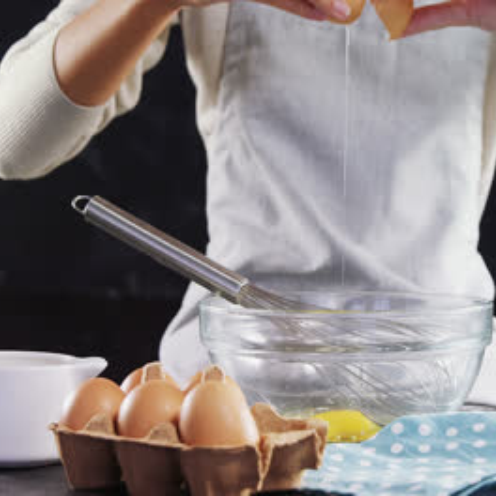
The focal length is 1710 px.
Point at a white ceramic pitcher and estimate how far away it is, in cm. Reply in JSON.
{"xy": [4, 404], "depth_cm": 118.3}
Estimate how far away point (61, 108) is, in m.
1.64
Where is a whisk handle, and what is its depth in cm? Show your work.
Pixel: (160, 247)
Edge pixels: (74, 200), (239, 290)
Apparent size = √((239 − 74)² + (290 − 200)²) = 188 px
Real size ≈ 13.9 cm
Distance from the camera = focal length × real size / apparent size = 1710 × 13.9 / 188 = 126.4 cm
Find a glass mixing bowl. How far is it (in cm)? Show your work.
Pixel: (354, 352)
Edge pixels: (207, 348), (481, 352)
Apparent size = √((481 − 207)² + (352 − 348)²) = 274 px
Real size ≈ 20.6 cm
Distance from the camera = focal length × real size / apparent size = 1710 × 20.6 / 274 = 128.6 cm
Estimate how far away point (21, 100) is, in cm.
164.8
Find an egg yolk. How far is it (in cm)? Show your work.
Pixel: (348, 427)
Edge pixels: (314, 416), (378, 431)
Apparent size = √((378 − 314)² + (431 − 416)²) = 66 px
Real size ≈ 4.9 cm
Distance from the camera = focal length × real size / apparent size = 1710 × 4.9 / 66 = 127.0 cm
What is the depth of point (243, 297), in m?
1.30
